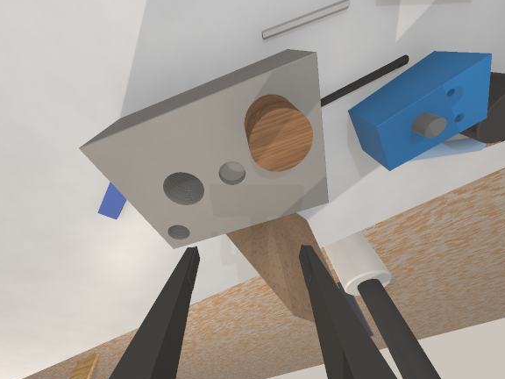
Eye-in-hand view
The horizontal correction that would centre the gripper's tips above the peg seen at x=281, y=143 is 6.1 cm.
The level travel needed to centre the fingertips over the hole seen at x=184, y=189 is 4.7 cm.
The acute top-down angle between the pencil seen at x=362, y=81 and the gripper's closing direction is 25°.
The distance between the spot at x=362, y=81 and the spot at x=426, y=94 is 4.9 cm.
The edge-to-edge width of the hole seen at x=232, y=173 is 2.0 cm.
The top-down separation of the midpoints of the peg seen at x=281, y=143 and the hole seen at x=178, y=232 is 12.4 cm.
